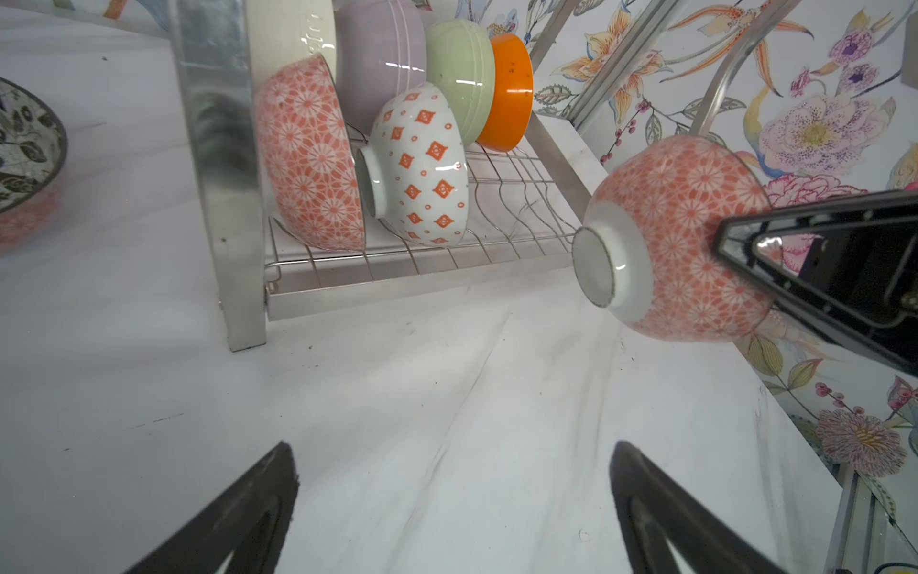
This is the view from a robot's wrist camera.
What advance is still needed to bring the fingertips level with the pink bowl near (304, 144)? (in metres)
0.115 meters
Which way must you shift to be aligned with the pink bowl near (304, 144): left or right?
Left
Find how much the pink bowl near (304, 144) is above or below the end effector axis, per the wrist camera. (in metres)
0.071 meters up
